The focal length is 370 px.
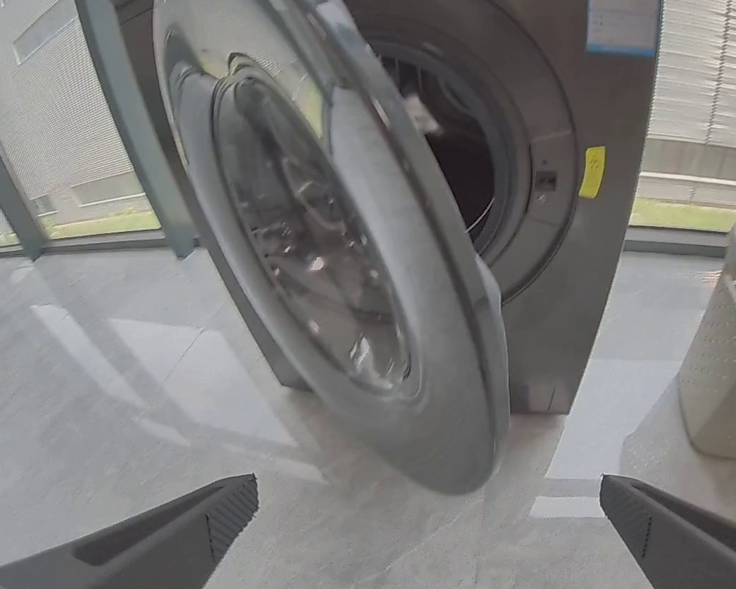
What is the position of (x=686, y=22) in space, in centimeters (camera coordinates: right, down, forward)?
(72.9, -66.1, 53.9)

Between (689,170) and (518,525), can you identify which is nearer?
(518,525)

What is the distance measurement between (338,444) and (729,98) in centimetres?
125.5

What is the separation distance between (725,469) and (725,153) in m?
0.843

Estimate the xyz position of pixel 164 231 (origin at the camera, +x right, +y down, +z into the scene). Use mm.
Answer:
(-787, -239, 1331)

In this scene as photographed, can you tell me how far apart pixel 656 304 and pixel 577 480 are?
538 millimetres

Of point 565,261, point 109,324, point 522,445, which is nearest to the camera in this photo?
point 565,261

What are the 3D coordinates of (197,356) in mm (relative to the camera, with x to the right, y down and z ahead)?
(-454, 161, 937)

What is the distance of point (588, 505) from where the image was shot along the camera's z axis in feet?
1.541

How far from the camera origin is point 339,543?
0.523 m

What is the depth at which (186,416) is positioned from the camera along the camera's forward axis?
78.3 centimetres

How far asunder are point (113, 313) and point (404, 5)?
4.457 feet

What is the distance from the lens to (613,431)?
551 mm

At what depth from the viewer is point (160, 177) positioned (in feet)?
4.037

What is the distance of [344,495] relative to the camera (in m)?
0.586

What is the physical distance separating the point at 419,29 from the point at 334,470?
663 millimetres

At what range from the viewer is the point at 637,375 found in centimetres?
61.9

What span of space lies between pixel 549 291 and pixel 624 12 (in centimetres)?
31.9

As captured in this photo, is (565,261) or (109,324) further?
(109,324)

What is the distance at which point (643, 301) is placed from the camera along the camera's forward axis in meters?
0.769

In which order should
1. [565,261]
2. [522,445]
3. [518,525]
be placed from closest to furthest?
[565,261] → [518,525] → [522,445]

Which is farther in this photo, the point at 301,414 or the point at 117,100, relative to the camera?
the point at 117,100

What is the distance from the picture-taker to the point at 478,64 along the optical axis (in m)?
0.292
